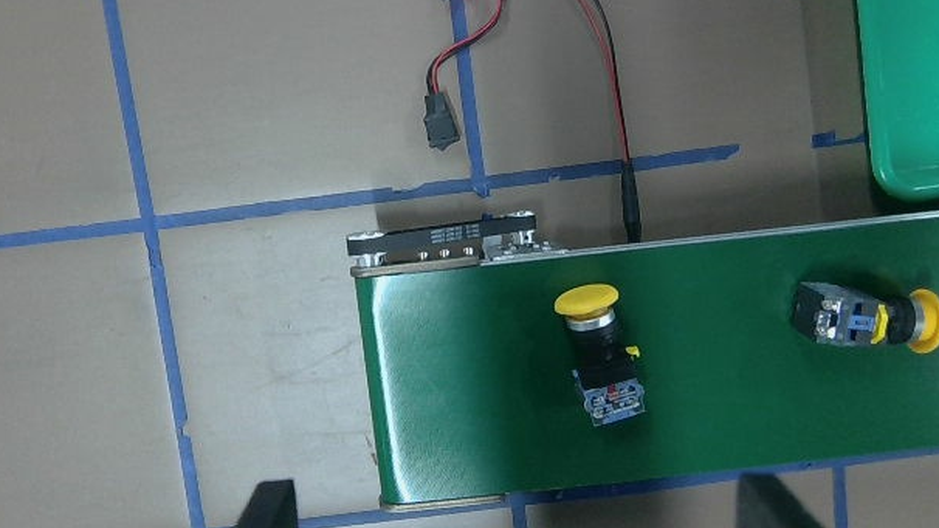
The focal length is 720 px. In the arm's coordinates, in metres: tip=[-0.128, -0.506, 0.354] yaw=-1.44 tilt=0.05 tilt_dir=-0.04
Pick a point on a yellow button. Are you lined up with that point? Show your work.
Yellow button: pixel (583, 302)
Where the gripper would land: (475, 297)
Error right in the image: about 0.067 m
Error up in the image: about -0.003 m
Image right, in the arm's axes = (cos(yaw), sin(yaw)) = (cos(-1.44), sin(-1.44)) = (0.130, -0.991)
Image up, in the arm's axes = (-sin(yaw), cos(yaw)) = (0.991, 0.130)
Move = error right * image right + error up * image up = 0.067 * (0.130, -0.991) + (-0.003) * (0.991, 0.130) = (0.006, -0.067) m
Target = tip + move = (-0.128, -0.506) + (0.006, -0.067) = (-0.122, -0.573) m
Length of the move = sqrt(0.006^2 + (-0.067)^2) = 0.067 m
Lined up (within 0.02 m)? 0.067 >= 0.02, so no
